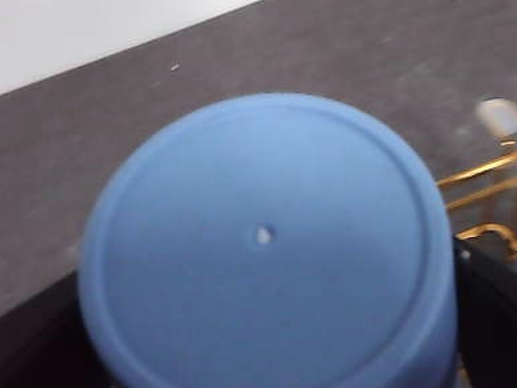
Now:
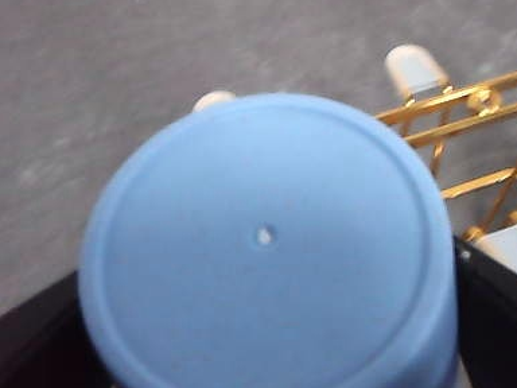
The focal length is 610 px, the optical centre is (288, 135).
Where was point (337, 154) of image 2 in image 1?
moved
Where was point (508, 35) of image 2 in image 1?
[480, 98]
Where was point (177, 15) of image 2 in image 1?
[190, 97]
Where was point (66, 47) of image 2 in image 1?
[97, 133]
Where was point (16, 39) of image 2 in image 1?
[54, 128]
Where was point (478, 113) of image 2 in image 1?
hidden
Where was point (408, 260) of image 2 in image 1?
moved
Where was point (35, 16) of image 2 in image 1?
[69, 106]
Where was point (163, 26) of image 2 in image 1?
[179, 108]
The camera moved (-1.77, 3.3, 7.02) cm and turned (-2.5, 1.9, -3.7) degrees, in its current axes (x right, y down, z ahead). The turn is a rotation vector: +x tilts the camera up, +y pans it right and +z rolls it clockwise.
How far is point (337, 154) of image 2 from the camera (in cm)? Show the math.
Match in image 1: it moved, so can't triangulate
Estimated depth ~ 10.3 cm
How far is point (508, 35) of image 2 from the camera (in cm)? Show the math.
Match in image 1: (480, 98)
Lens distortion: small
Without the rotation = (480, 98) rotated by (2.5, -1.9, 3.7) degrees = (461, 83)
Parallax in y = 83 - 35 = 48 px
Pixels from centre = 83 - 135 = -52 px
Depth = (focal length * move down - pixels from centre * move ahead) / parallax = (610 * 3.3 - (-52) * 7.02) / 48 = (2013 - (-365.04)) / 48 = 2378.04 / 48 = 49.5 cm
